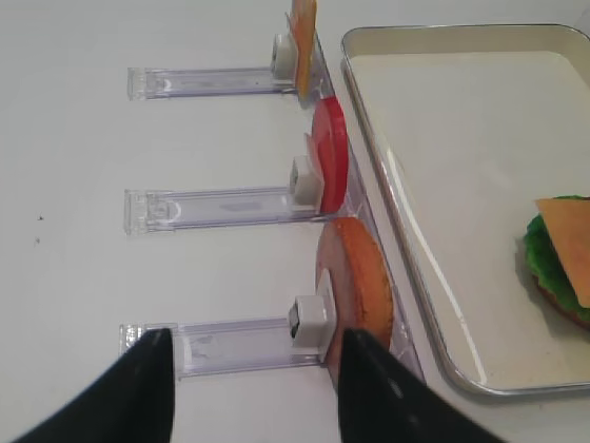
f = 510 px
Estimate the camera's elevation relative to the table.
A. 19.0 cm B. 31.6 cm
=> B. 31.6 cm
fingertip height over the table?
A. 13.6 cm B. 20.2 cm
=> B. 20.2 cm
